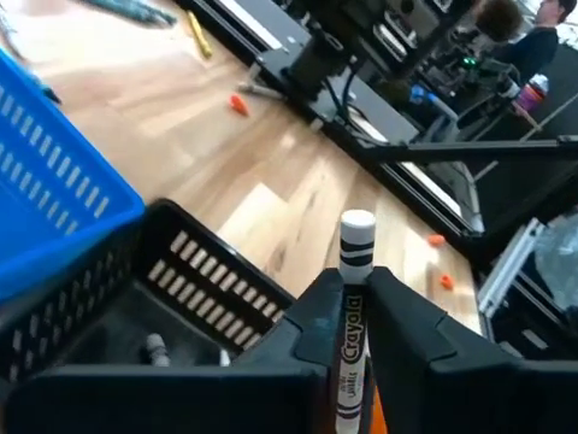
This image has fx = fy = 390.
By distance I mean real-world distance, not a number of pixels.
point-to-point distance the spot at (562,94)–the spot at (25,176) ... 420.8 cm
point-to-point distance the spot at (259,321)–the grey-white crayon located at (354,246) ... 14.2 cm
point-to-point distance the spot at (293,371)–the spot at (290,297) ... 18.5 cm
point-to-point distance the spot at (264,52)–the spot at (318,50) ... 10.3 cm
the grey-white crayon located at (354,246) z distance from camera ... 9.8 cm
deeper of the spot at (259,321) and the spot at (264,52) ... The spot at (264,52)
